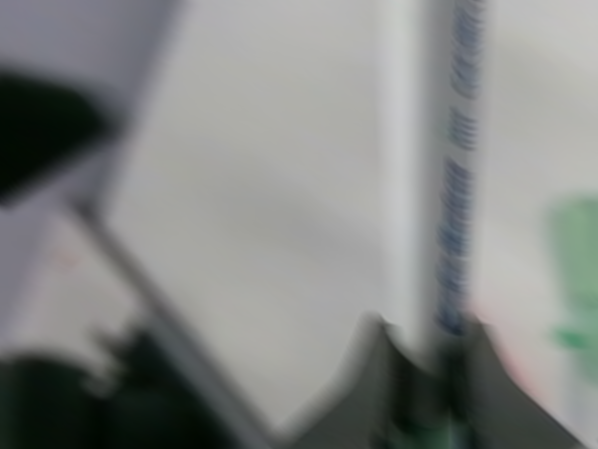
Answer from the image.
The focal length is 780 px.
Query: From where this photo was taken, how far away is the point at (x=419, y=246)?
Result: Roughly 11cm.
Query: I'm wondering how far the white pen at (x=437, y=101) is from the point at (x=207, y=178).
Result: Roughly 52cm.
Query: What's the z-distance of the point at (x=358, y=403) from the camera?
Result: Roughly 10cm.
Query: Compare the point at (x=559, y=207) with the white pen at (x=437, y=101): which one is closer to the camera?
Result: The white pen at (x=437, y=101).
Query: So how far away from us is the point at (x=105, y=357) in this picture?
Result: Roughly 65cm.
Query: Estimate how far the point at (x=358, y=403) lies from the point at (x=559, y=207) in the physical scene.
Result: Roughly 28cm.
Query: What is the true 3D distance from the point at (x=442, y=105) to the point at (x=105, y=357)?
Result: Roughly 59cm.
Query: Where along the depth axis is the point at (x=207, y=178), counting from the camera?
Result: Roughly 61cm.
